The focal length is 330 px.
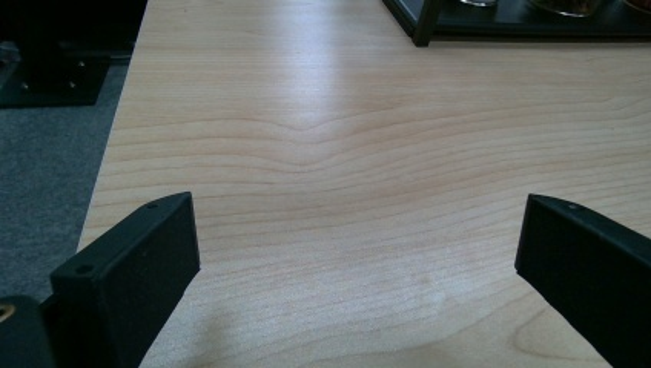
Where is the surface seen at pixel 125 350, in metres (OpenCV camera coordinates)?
(-0.037, 0.031, 0.061)

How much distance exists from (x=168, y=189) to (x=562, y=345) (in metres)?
0.162

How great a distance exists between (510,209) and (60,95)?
4.609 ft

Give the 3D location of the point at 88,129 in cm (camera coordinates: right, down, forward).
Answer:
(-75.3, -17.4, 105.0)

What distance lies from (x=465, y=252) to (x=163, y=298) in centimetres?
11.3

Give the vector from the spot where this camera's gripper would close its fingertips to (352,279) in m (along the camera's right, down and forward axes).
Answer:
(0.000, 0.028, 0.011)

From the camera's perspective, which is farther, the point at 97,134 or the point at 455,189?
the point at 97,134

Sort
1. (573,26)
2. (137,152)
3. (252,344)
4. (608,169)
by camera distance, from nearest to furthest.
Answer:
(252,344)
(137,152)
(608,169)
(573,26)

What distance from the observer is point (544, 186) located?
0.545ft

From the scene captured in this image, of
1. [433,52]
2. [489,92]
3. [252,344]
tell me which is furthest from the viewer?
[433,52]

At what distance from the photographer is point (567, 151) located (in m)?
0.186

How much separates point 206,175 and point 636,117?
26.7cm

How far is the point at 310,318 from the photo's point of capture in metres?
0.114

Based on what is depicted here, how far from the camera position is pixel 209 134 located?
166 millimetres

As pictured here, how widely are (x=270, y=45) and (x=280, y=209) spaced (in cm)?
13.9

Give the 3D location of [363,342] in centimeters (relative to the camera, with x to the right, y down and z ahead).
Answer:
(1.2, 5.3, 11.0)

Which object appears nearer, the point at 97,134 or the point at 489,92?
the point at 489,92

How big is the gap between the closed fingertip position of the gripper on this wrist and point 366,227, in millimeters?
29

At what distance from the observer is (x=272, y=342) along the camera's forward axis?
4.23 inches

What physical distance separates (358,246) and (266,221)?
0.039 metres

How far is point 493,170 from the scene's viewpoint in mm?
169

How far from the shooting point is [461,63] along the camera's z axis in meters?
0.238

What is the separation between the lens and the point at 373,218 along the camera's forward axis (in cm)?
14.3

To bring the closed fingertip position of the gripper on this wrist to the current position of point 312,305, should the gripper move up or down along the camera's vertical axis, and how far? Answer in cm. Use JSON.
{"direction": "down", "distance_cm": 3.5}

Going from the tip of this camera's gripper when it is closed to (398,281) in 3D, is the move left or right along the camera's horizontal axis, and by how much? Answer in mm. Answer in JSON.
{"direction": "right", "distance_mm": 18}

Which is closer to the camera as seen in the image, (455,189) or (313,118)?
(455,189)

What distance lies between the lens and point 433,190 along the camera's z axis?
157 mm
